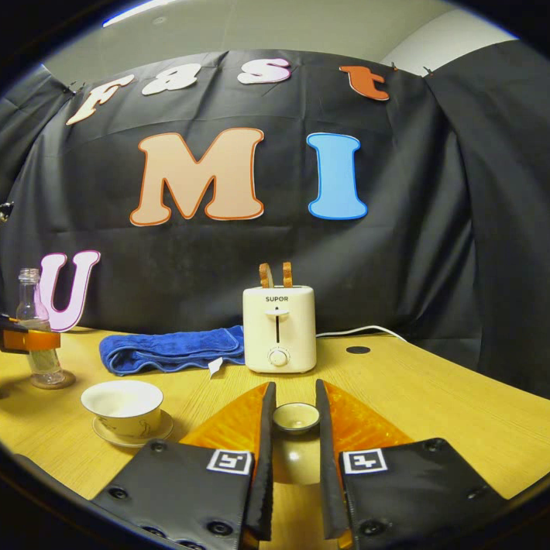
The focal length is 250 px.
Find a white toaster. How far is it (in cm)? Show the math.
Location: (280, 308)
Endpoints: (243, 328), (314, 328)
Size in the image = 314 - 243 = 71 px
Physical size ~ 12.8 cm
Depth = focal length * physical size / size in the image = 250 * 12.8 / 71 = 45.1 cm
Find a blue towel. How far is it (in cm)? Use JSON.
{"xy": [173, 351], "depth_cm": 45.1}
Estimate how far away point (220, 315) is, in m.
0.689
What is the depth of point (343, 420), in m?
0.098
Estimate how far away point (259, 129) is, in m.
0.619
